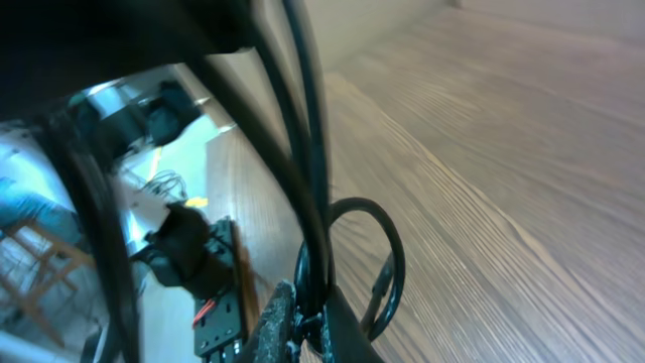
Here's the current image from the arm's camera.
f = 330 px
- Length of the straight line joining the surface at (x=491, y=189) and the surface at (x=590, y=347)?
- Approx. 20.6 centimeters.
- camera to the surface at (x=395, y=124) distance pls
- Approx. 62.9 centimeters.
- Under 70 centimeters from the camera, the surface at (x=578, y=76)?
- Yes.
- What's the range from the camera to the surface at (x=590, y=347)?
- Approx. 28.5 centimeters.
- Please compare the surface at (x=491, y=189) and the surface at (x=137, y=151) and say which is nearer to the camera.
- The surface at (x=491, y=189).
- If I'm looking through this camera, how far away is the surface at (x=347, y=105)?
- Approx. 75.4 centimeters.
- Is the separation between the surface at (x=402, y=50) and the camera under 100 centimeters?
- Yes.
